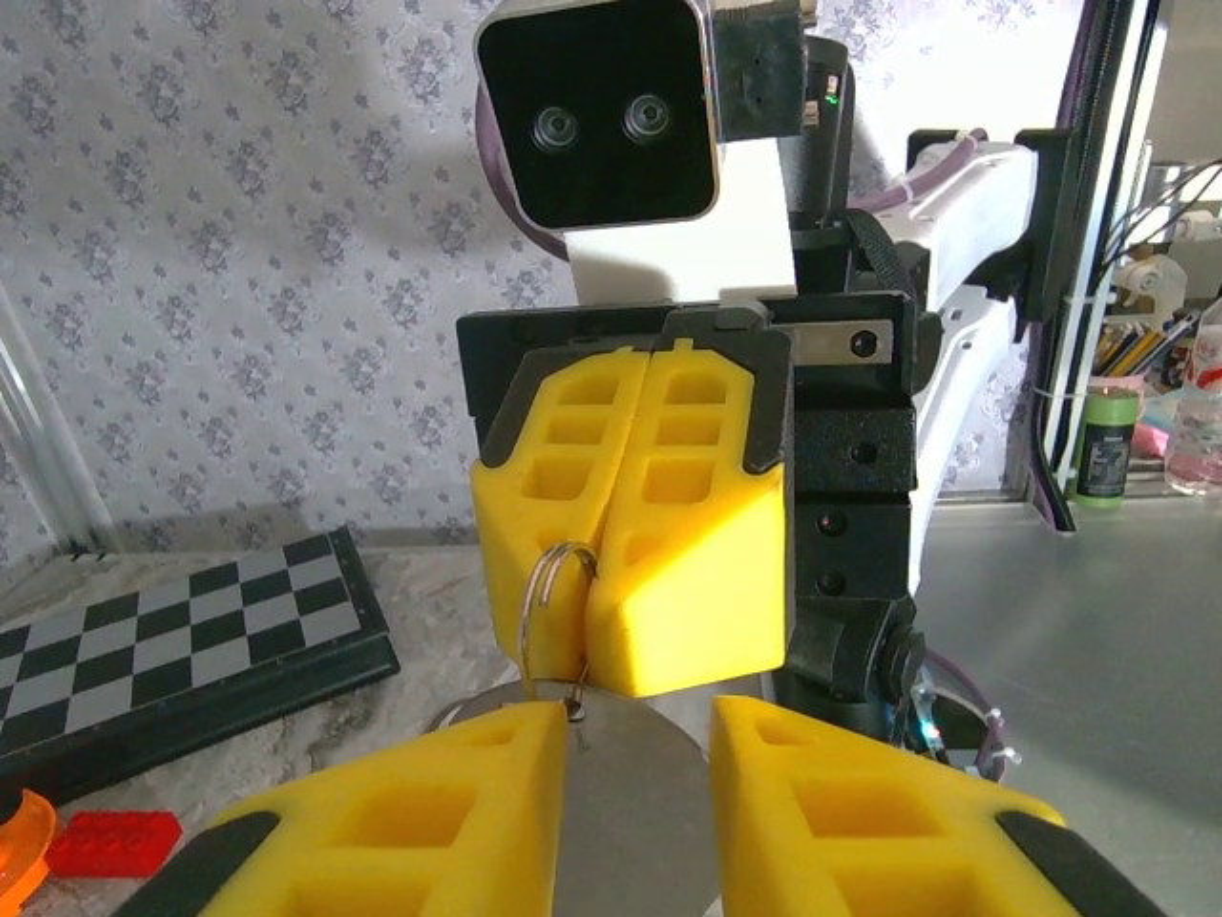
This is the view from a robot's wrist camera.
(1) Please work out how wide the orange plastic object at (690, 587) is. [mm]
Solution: About 26 mm
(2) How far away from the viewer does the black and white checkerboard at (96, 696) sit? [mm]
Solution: About 529 mm
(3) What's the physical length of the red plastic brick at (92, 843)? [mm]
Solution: About 72 mm
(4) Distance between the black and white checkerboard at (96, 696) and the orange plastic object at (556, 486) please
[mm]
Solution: About 571 mm
